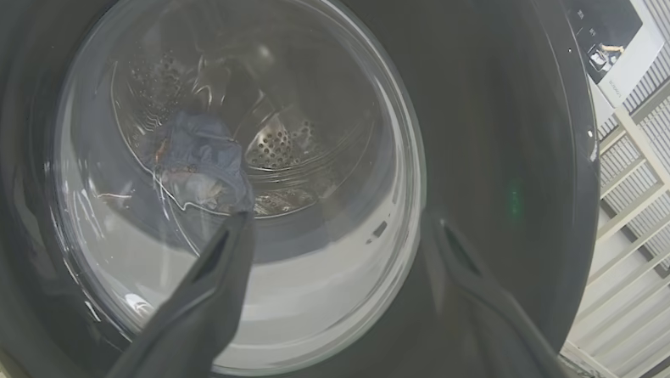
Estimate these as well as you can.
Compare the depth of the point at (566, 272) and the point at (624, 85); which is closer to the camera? The point at (566, 272)
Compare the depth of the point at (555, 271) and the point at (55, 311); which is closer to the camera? The point at (555, 271)
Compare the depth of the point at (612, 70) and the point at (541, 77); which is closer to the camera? The point at (541, 77)
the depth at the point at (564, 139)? 8.0 inches
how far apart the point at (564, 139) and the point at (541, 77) 1.3 inches
